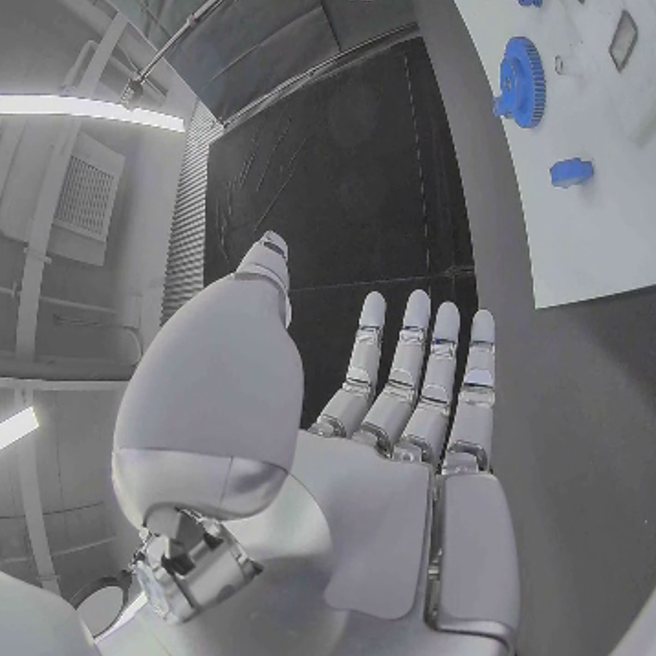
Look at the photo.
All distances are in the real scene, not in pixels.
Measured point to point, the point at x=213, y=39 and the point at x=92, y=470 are 280.8 cm apart.
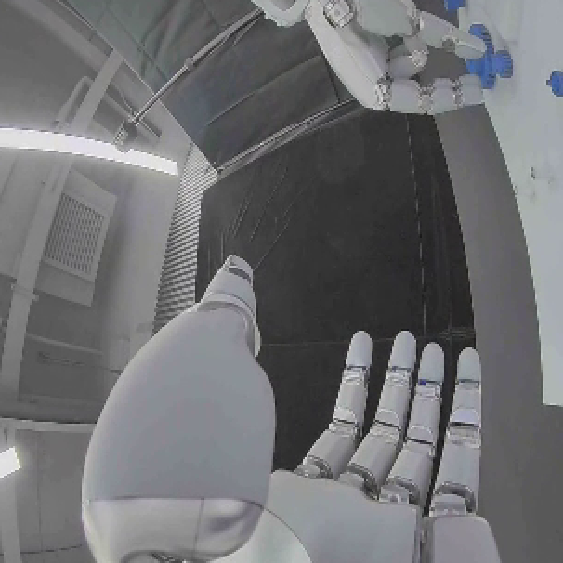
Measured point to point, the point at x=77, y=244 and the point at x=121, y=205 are 50.8 cm apart.
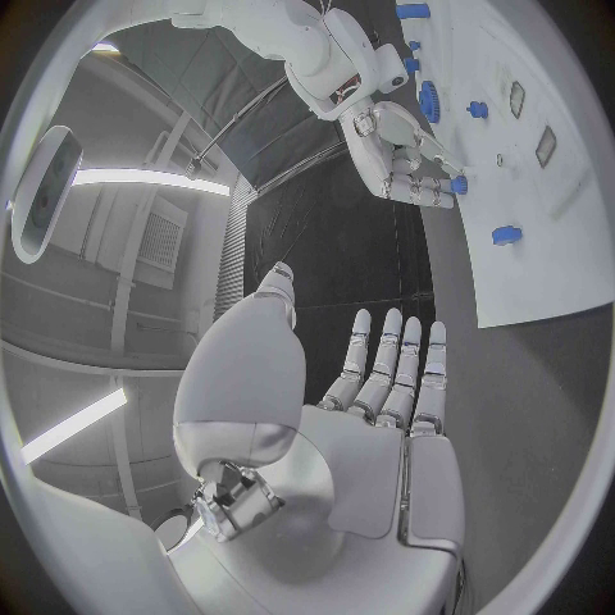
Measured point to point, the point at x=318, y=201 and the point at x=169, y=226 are 196.4 cm apart.
